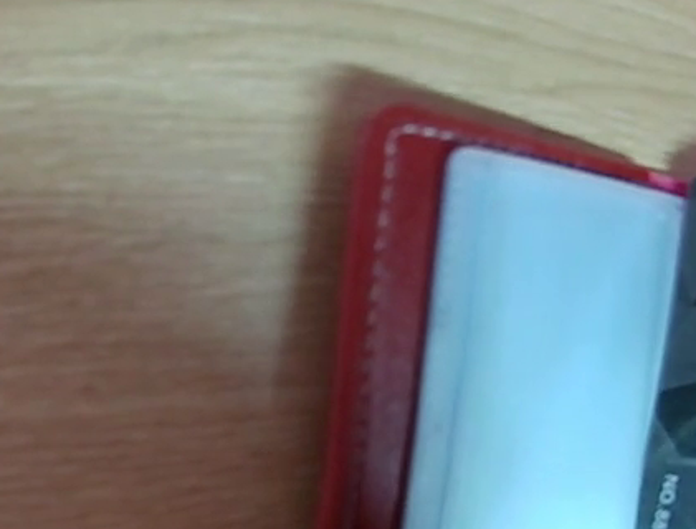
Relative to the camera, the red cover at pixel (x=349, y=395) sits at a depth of 8.9 cm.
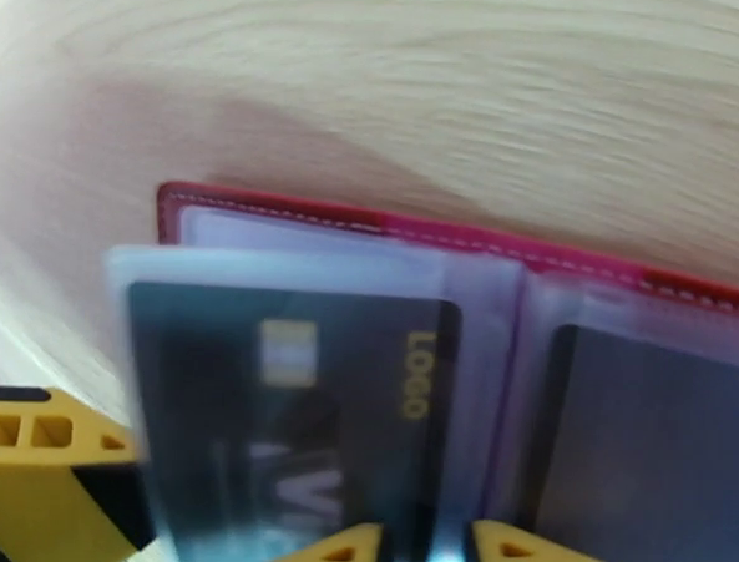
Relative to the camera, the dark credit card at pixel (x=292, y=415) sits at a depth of 8.2 cm.
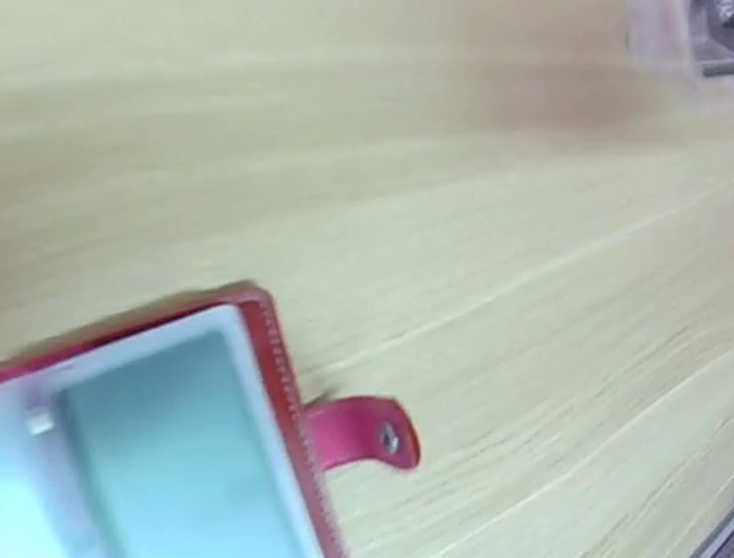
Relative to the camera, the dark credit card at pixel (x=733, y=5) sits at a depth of 37.6 cm.
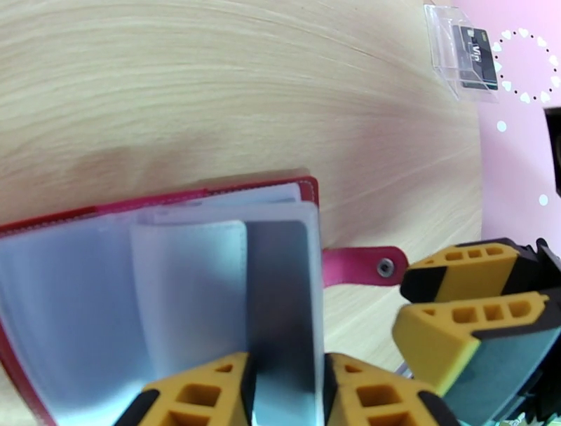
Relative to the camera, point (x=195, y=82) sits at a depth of 10.3 cm.
